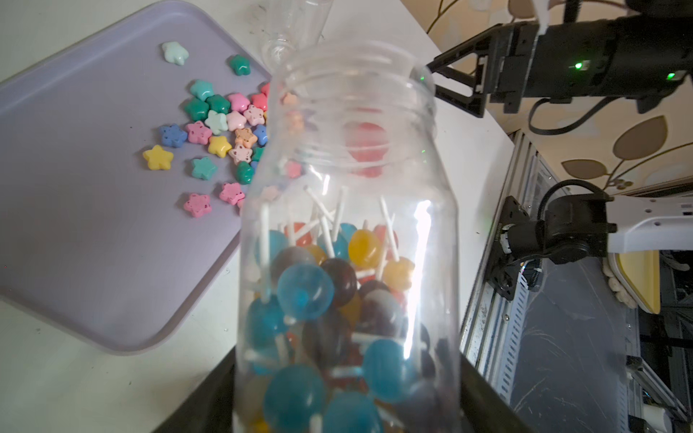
Operator: does the surface at column 601, row 72 sit further than 400 millimetres away from the lens
(Y/N)
Robot: N
Operator: Range to the surface at column 206, row 132?
Robot: That's 258 millimetres.
Operator: Please tell me whether the surface at column 256, row 73 or the surface at column 190, row 180 is farther from the camera.
Robot: It's the surface at column 256, row 73.
Operator: please estimate depth for the surface at column 76, row 42
Robot: Maybe 236 millimetres.
Operator: At what distance from the camera does the surface at column 440, row 360 appear?
Robot: 66 millimetres or so.
Operator: The surface at column 146, row 314 closer than 100 millimetres to the lens? (Y/N)
Robot: N
Operator: For the log: distance between the surface at column 256, row 73 and the surface at column 440, row 360?
Robot: About 351 millimetres.
Operator: I'd like to know the distance between the surface at column 190, row 180 and the surface at column 601, row 72.
Robot: The distance is about 391 millimetres.
